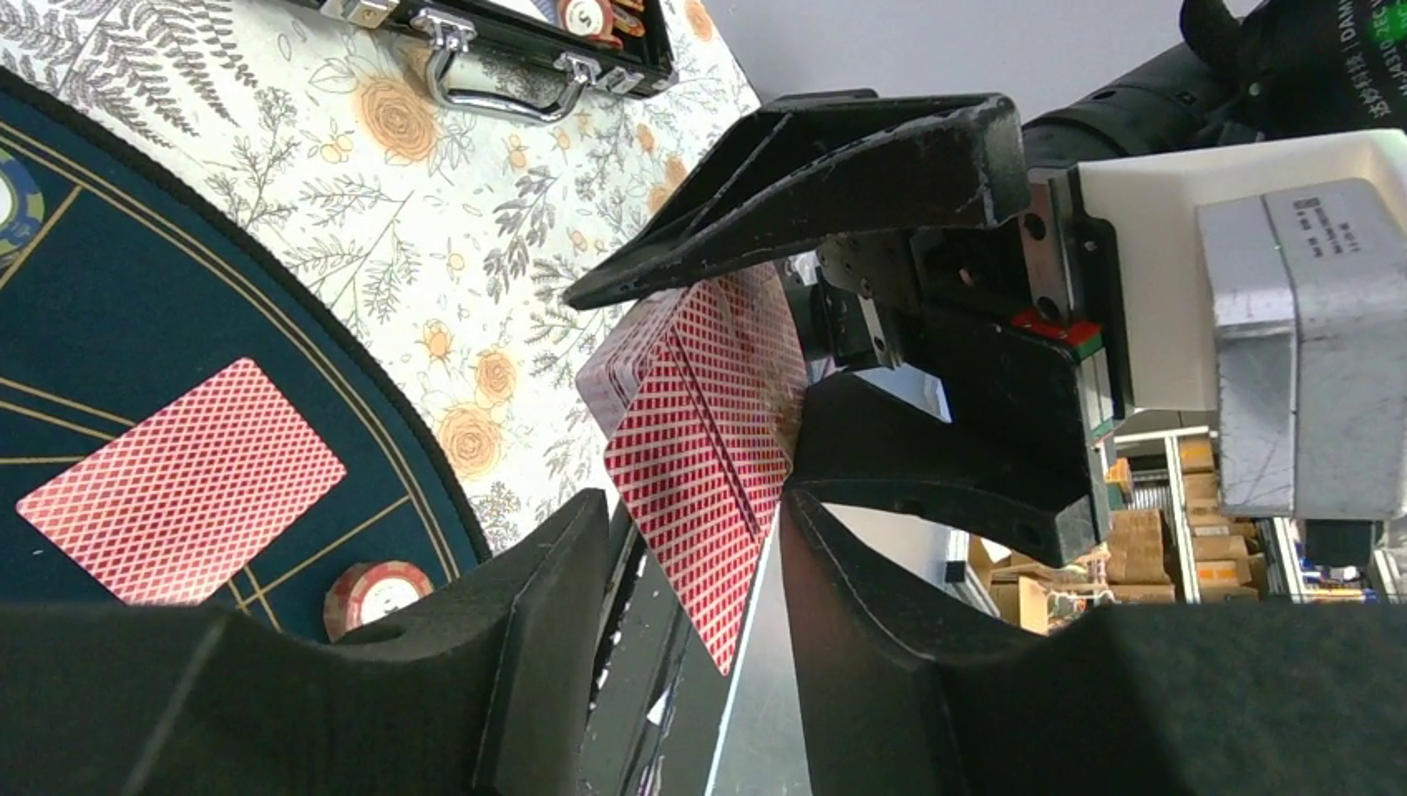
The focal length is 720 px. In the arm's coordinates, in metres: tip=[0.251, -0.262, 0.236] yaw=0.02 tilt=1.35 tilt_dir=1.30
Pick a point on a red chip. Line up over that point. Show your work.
Red chip: pixel (374, 589)
Going straight down, the gripper lands at: (673, 499)
Error right in the picture: about 0.042 m, after correcting for the viewing angle (in raw pixels, the point is left of the landing spot)
Error up in the picture: about -0.008 m
Picture right, in the arm's axes = (cos(yaw), sin(yaw)) = (cos(0.02), sin(0.02)) = (1.000, 0.020)
Picture up, in the arm's axes = (-sin(yaw), cos(yaw)) = (-0.020, 1.000)
Move = error right * picture right + error up * picture up = 0.042 * (1.000, 0.020) + (-0.008) * (-0.020, 1.000) = (0.042, -0.007) m
Goal = tip + move = (0.251, -0.262) + (0.042, -0.007) = (0.293, -0.269) m
Length of the move = sqrt(0.042^2 + (-0.007)^2) = 0.043 m
Already lined up (within 0.02 m)? 0.043 >= 0.02, so no
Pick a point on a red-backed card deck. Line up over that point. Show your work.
Red-backed card deck: pixel (691, 382)
Going straight down, the gripper lands at: (673, 499)
Error right in the picture: about 0.007 m
Error up in the picture: about 0.029 m
Picture right, in the arm's axes = (cos(yaw), sin(yaw)) = (cos(0.02), sin(0.02)) = (1.000, 0.020)
Picture up, in the arm's axes = (-sin(yaw), cos(yaw)) = (-0.020, 1.000)
Move = error right * picture right + error up * picture up = 0.007 * (1.000, 0.020) + 0.029 * (-0.020, 1.000) = (0.006, 0.029) m
Goal = tip + move = (0.251, -0.262) + (0.006, 0.029) = (0.257, -0.233) m
Length of the move = sqrt(0.006^2 + 0.029^2) = 0.030 m
Already lined up (within 0.02 m)? 0.030 >= 0.02, so no
